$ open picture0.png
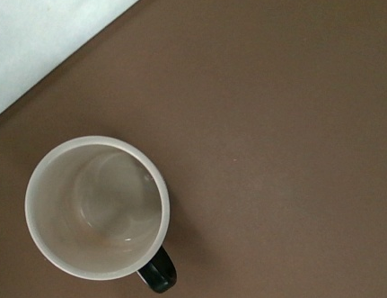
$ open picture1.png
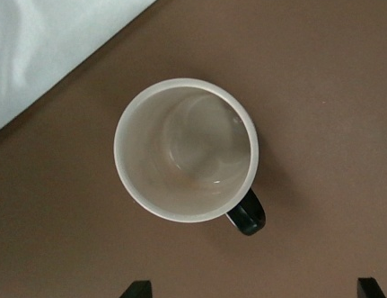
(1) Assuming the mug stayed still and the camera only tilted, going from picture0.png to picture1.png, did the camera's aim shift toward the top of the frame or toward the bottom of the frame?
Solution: Toward the bottom of the frame.
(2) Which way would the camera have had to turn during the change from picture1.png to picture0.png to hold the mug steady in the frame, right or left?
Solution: Left.
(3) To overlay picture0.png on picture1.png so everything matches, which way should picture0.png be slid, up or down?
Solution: Up.
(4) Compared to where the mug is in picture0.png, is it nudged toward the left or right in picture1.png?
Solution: Right.
